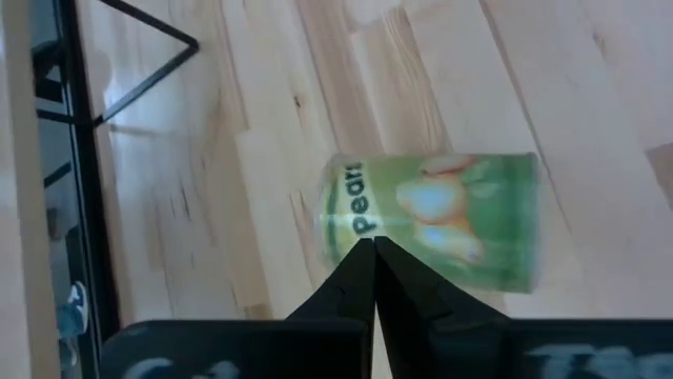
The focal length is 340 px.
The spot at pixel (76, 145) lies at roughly 417 mm from the camera.
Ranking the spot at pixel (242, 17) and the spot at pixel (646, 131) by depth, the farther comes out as the spot at pixel (242, 17).
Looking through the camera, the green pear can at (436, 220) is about 159 mm away.
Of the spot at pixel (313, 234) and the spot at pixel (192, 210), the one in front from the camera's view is the spot at pixel (313, 234).
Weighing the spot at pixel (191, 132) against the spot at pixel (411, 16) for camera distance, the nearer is the spot at pixel (411, 16).
